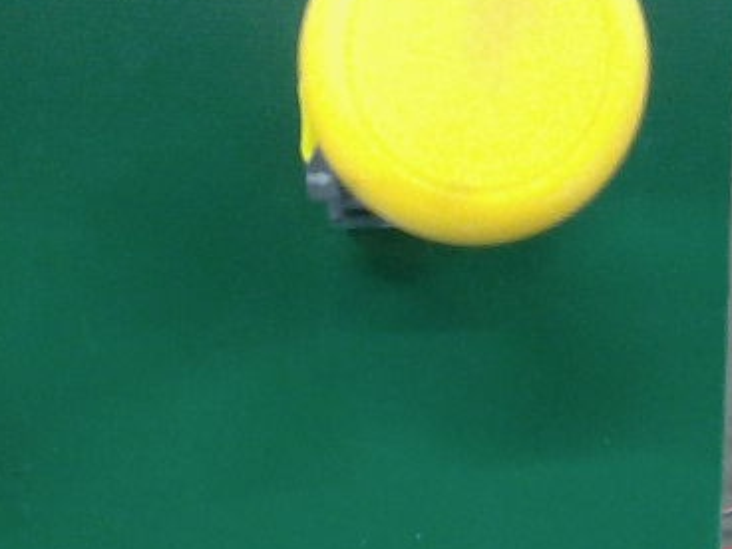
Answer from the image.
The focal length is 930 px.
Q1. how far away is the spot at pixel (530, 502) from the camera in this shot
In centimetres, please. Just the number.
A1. 17.5

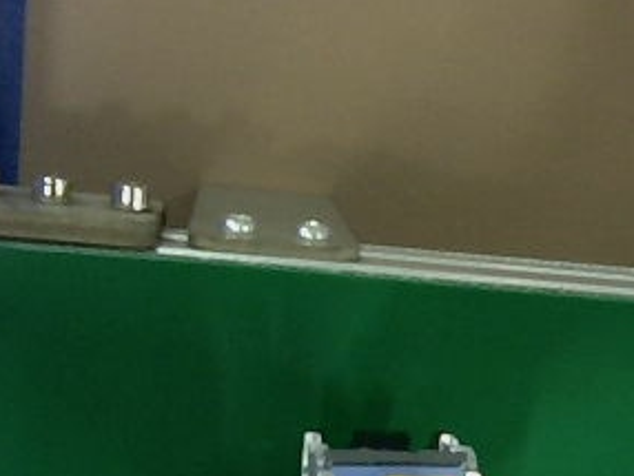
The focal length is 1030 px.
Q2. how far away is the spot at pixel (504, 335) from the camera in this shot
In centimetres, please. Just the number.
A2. 20.4

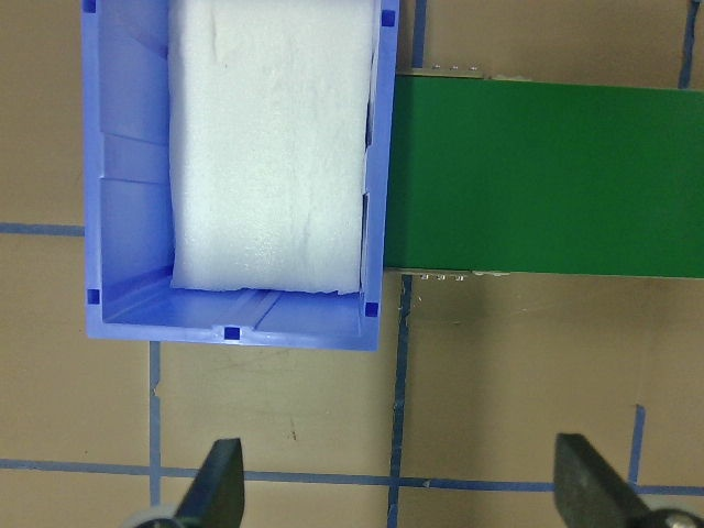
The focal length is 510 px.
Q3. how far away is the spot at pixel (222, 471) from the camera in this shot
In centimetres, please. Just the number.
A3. 12.6

